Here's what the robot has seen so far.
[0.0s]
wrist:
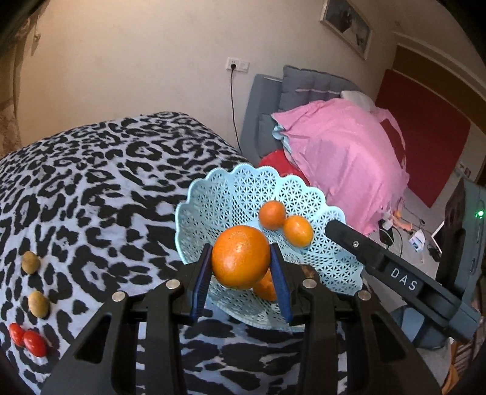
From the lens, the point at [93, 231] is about seventeen centimetres away.
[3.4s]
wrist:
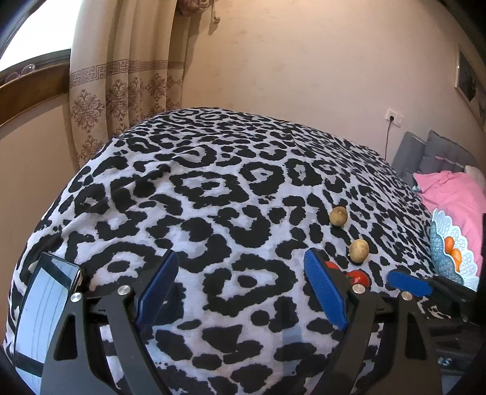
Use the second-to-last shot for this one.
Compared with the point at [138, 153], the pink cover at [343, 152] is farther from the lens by fifty-five centimetres.
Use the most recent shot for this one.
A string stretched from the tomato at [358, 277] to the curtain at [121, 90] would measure seventy-three centimetres.
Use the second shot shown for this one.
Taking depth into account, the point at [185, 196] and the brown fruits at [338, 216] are nineteen centimetres apart.
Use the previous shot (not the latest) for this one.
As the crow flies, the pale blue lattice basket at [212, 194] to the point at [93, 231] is sixteen centimetres.
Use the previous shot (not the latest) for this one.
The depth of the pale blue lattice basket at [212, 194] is twenty-three centimetres.
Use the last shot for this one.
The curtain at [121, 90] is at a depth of forty-four centimetres.
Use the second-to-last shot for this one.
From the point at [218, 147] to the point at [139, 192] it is twenty-one centimetres.
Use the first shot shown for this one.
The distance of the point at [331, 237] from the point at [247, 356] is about thirteen centimetres.
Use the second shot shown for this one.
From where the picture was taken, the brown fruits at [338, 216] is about twenty-two centimetres away.
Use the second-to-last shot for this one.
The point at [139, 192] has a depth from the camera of twenty-four centimetres.
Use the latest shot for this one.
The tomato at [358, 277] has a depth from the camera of fourteen centimetres.
